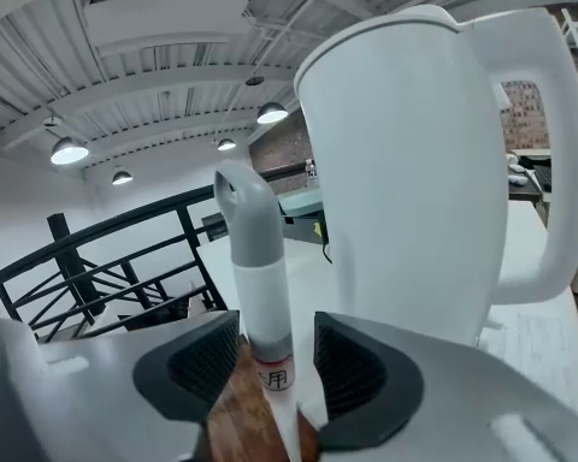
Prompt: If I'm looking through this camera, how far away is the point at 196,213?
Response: The depth is 5.56 m.

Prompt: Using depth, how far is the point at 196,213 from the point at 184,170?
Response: It comes to 1.47 m.

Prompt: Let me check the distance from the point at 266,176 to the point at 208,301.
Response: My estimate is 5.03 m.

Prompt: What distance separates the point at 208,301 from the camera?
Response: 4.93 m from the camera.

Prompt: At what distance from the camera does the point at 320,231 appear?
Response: 0.37 m, roughly.

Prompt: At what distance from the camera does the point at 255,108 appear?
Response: Looks like 4.45 m.

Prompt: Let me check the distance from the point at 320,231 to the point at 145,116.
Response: 4.53 m

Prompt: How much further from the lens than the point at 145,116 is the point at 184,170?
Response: The point at 184,170 is farther by 2.31 m.

